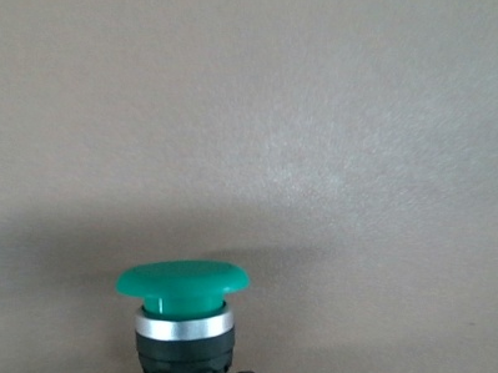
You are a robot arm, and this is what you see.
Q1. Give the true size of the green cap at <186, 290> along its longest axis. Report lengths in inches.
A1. 1.4

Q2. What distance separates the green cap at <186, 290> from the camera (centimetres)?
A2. 13.6

